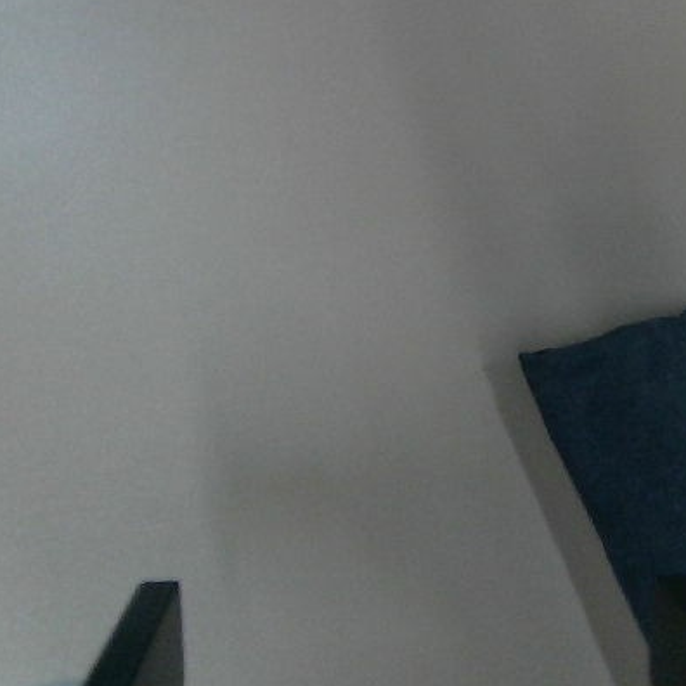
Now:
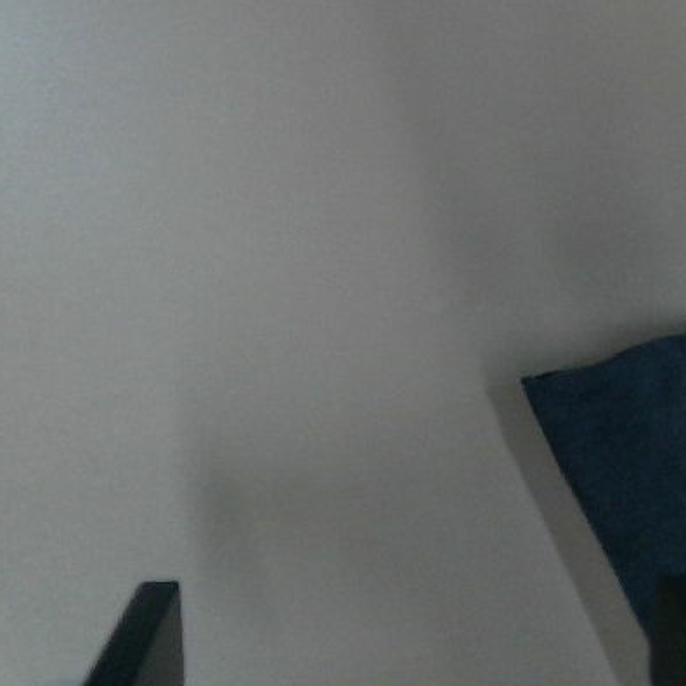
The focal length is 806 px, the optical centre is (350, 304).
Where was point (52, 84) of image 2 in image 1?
[103, 138]
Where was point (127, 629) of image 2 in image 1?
on the gripper
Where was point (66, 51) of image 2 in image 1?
[116, 105]
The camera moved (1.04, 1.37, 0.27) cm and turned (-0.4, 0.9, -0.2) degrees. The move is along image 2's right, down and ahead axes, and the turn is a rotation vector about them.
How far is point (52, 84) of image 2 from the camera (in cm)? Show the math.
Same point in image 1: (103, 138)
Lens distortion: small
Without the rotation = (103, 138) rotated by (0.4, -0.9, 0.2) degrees = (89, 130)
Shift in y = 130 - 84 = 46 px
Pixels from centre = 130 - 304 = -174 px
Depth = (focal length * move down - pixels from centre * move ahead) / shift = (806 * 1.37 - (-174) * 0.27) / 46 = (1104.22 - (-46.98)) / 46 = 1151.2 / 46 = 25.0 cm
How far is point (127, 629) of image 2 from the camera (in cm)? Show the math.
Same point in image 1: it moves with the camera, so can't triangulate
Depth by eye ~ 12.3 cm
